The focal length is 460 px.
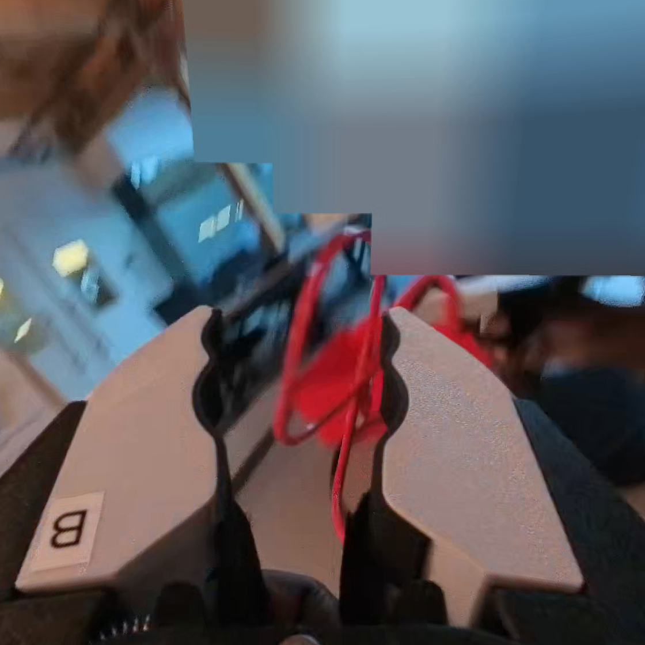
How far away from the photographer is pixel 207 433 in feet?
0.269

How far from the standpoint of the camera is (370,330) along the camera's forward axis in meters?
0.374

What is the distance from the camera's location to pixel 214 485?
2.85 inches

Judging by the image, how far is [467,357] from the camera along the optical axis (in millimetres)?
105

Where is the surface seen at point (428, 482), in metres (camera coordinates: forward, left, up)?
(0.074, -0.017, -0.026)

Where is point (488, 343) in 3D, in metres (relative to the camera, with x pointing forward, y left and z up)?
(0.338, -0.119, -0.017)

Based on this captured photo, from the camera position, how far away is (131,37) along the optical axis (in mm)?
4726

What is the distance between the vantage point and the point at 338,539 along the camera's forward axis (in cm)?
48.8

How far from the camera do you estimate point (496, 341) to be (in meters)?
0.338

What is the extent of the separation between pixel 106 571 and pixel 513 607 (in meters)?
0.053

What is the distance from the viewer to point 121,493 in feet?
0.231

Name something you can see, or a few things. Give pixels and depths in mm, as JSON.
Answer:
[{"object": "pale tabletop", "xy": [289, 500], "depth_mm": 611}]
